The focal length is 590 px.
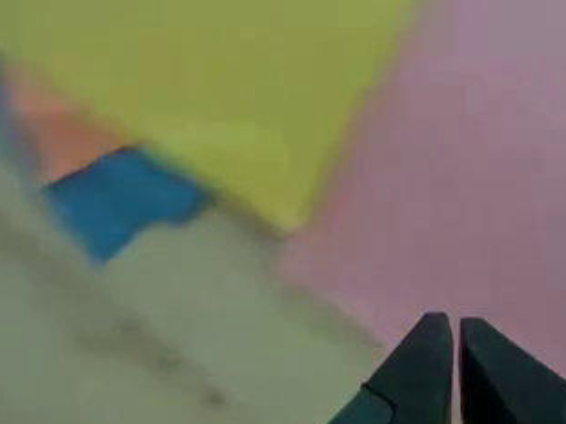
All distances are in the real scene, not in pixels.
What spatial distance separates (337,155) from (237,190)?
45 millimetres

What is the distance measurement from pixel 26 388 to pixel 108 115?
13.1cm

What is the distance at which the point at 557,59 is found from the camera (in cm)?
20.2

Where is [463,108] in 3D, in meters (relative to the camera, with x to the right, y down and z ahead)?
(0.068, -0.039, 0.215)

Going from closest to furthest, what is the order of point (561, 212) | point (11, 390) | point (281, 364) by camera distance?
point (561, 212)
point (281, 364)
point (11, 390)

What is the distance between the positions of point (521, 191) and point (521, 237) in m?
0.02

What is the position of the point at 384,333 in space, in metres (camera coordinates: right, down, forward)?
(0.040, 0.048, 0.228)

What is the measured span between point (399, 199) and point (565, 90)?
0.240 ft

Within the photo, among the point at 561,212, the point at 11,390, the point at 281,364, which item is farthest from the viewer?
the point at 11,390

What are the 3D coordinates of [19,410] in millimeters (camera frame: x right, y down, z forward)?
(-119, 92, 295)

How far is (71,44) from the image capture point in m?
0.28

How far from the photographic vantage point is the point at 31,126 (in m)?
0.29

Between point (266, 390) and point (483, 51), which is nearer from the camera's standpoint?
point (483, 51)

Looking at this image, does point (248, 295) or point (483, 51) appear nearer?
point (483, 51)

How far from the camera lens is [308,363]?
0.24m

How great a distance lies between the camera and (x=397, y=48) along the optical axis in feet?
0.73

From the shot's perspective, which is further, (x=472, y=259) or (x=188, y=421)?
(x=188, y=421)

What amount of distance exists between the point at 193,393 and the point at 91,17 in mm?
165

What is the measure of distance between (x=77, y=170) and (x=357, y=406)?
0.763 ft

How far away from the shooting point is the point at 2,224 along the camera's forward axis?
29.5cm

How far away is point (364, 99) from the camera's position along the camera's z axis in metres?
0.23

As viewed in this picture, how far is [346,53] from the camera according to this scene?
9.08 inches

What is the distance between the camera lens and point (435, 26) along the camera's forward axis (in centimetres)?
21.8
